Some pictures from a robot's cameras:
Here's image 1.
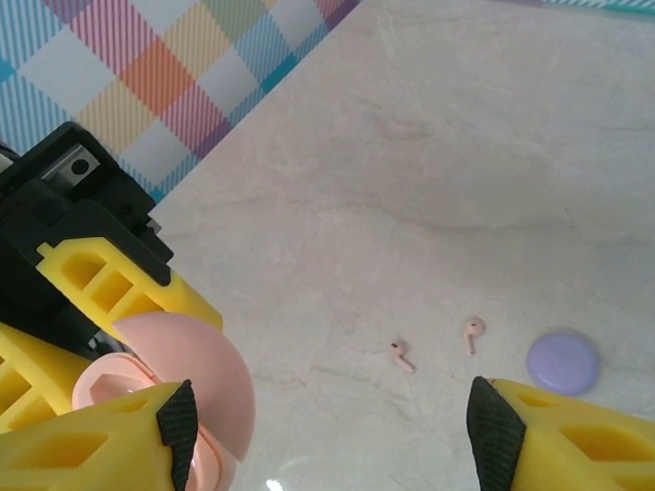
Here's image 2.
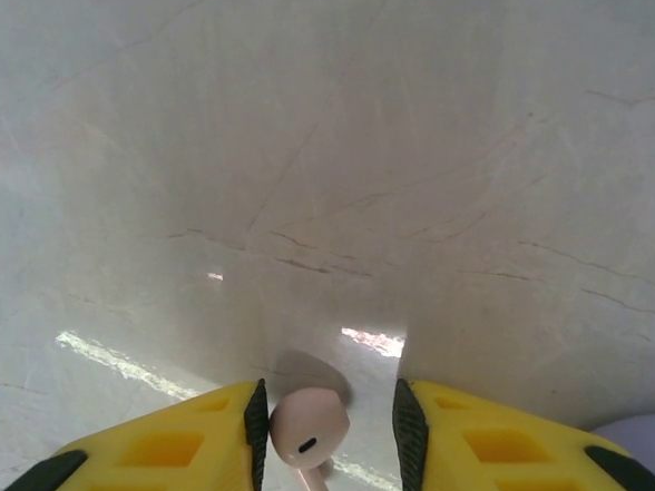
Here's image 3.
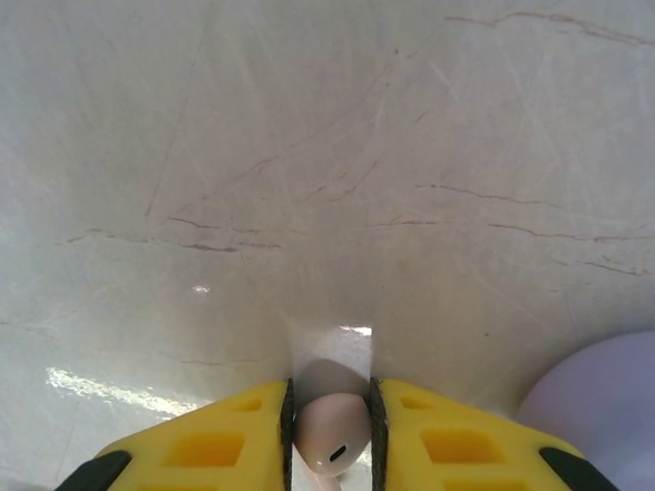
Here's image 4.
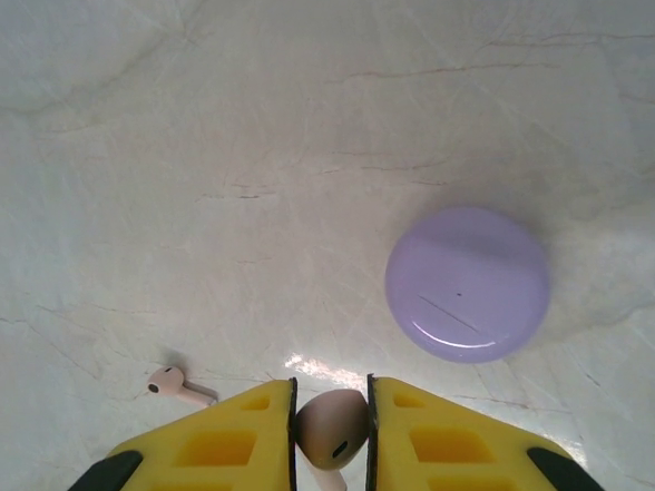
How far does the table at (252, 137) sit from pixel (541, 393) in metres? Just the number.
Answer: 0.139
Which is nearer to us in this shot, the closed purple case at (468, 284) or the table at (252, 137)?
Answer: closed purple case
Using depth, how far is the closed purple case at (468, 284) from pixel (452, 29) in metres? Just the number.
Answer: 0.080
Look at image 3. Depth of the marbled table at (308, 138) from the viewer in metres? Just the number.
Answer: 0.070
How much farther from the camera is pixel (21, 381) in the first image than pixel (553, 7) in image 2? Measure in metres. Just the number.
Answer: 0.057
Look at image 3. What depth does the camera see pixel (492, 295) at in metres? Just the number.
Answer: 0.081
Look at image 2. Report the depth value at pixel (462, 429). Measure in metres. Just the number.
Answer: 0.068
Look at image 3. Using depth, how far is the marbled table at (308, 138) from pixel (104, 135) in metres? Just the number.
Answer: 0.034
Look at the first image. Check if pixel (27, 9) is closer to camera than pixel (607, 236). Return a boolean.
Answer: false
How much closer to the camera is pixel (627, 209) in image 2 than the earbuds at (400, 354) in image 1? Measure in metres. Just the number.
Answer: 0.345
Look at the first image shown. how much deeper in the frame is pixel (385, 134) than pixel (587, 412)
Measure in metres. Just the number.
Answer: 0.500
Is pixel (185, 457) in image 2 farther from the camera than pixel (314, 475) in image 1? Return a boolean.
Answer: false
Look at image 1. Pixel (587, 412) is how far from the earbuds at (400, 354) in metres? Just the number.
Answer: 0.352
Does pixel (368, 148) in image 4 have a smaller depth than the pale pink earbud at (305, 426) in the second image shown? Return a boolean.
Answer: false
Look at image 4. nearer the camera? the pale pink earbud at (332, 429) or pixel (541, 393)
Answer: pale pink earbud at (332, 429)
